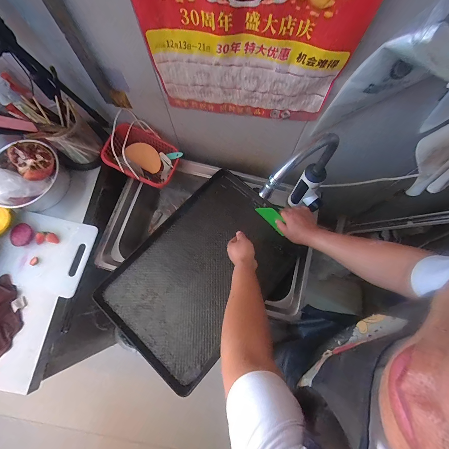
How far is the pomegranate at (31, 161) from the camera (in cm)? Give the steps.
Edge pixels: (7, 158), (55, 158)
Real span ≈ 13.6 cm
Apparent span = 55 - 7 = 48 px
Focal length ≈ 230 px
Depth = focal length · real span / apparent span = 230 · 13.6 / 48 = 65.2 cm
